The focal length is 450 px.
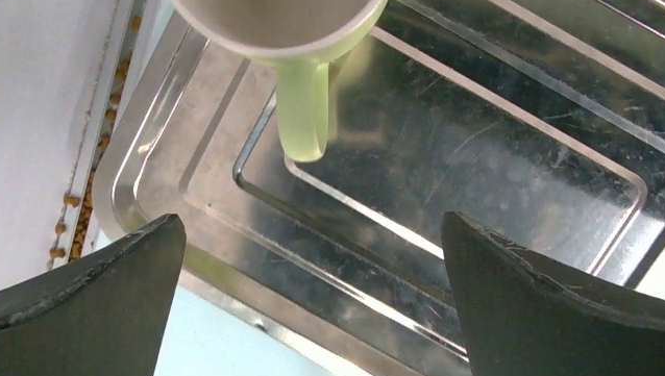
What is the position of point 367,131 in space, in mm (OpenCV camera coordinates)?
(19, -31, 243)

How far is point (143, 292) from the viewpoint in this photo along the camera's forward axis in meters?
0.113

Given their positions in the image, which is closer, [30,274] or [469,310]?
[469,310]

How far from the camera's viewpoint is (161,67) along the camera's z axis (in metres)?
0.240

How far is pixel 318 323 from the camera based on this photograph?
0.851ft

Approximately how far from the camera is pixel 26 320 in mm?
68

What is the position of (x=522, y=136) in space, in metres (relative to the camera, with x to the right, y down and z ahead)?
(0.101, -0.027, 0.241)

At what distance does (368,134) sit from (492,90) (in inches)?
2.72

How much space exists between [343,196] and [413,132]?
0.051 metres

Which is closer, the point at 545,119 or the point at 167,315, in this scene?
the point at 167,315

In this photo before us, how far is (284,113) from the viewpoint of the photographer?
0.158 m

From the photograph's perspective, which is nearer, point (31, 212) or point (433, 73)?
point (433, 73)

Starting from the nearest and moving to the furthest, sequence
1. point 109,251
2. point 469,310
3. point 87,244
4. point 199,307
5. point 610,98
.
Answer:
point 109,251, point 469,310, point 610,98, point 199,307, point 87,244

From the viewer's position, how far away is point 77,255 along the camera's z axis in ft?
1.025

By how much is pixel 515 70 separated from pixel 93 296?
0.222 meters

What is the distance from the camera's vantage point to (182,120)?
0.245m

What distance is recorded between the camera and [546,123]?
23.9cm

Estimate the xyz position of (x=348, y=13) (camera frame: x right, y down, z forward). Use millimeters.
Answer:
(8, -92, 233)

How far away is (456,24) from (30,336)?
22.6 centimetres

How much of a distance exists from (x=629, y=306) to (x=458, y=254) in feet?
0.208

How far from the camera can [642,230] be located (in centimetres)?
24.6

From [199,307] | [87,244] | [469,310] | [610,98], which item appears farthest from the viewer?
[87,244]

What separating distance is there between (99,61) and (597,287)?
0.933 feet
